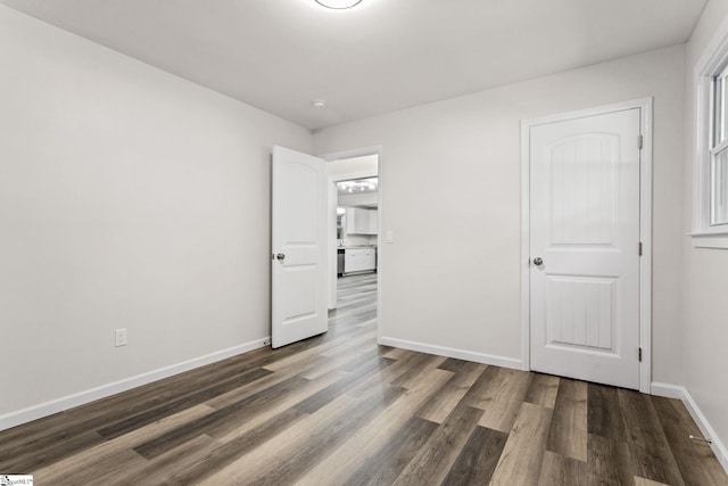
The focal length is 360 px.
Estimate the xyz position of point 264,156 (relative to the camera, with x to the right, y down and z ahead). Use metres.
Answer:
(-1.01, -0.88, 3.61)

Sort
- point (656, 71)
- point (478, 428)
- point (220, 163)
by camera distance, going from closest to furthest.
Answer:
point (478, 428)
point (656, 71)
point (220, 163)

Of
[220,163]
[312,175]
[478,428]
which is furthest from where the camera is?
[312,175]

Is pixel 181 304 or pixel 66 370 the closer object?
pixel 66 370

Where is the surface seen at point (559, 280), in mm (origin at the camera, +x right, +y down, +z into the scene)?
(1534, 295, 2797)

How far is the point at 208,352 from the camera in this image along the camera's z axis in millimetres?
3098

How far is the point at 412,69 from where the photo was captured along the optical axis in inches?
108

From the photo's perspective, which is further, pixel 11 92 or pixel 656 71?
pixel 656 71

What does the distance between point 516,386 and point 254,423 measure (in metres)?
1.84

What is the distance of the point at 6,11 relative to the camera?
2.02 metres

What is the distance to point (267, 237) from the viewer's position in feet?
12.0

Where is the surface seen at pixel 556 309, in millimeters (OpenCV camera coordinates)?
(1525, 522, 2812)

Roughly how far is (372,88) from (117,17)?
181 cm

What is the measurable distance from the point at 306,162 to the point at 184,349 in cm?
217

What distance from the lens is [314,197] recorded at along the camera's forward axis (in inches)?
156

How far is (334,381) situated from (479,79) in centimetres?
265

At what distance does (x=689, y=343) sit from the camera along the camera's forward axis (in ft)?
7.27

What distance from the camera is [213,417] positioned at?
2.15 meters

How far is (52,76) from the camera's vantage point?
2.19 metres

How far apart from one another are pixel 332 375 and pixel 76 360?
1.71 meters

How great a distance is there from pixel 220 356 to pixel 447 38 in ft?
10.2

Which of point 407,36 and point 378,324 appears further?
point 378,324

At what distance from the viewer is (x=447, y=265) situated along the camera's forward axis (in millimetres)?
3287
